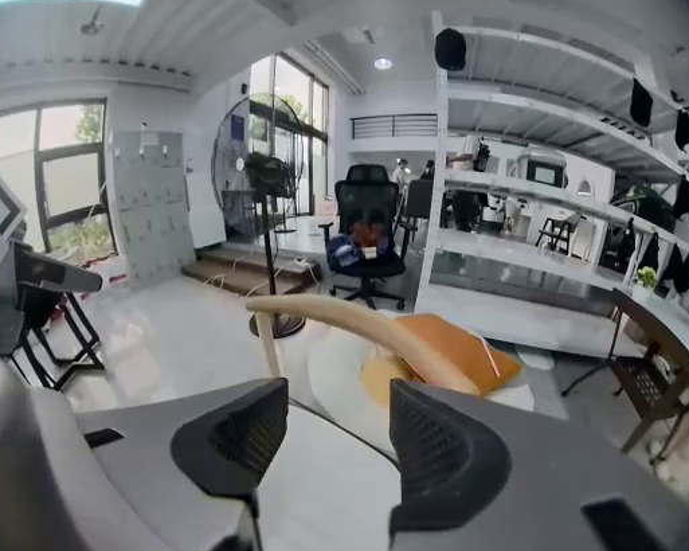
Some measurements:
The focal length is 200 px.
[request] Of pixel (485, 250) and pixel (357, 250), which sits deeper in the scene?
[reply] Pixel (357, 250)
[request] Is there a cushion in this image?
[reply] Yes
